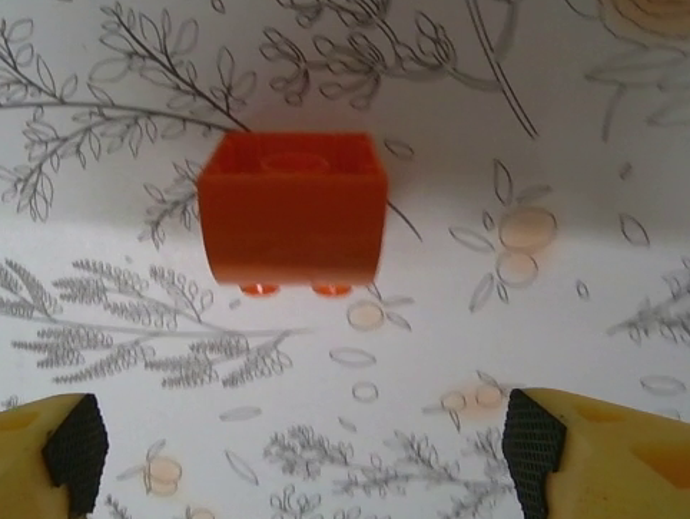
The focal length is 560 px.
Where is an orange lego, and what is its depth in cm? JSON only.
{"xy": [292, 204], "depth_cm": 9.4}
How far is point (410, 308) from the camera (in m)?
0.13
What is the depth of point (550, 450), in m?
0.08
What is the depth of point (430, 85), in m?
0.12
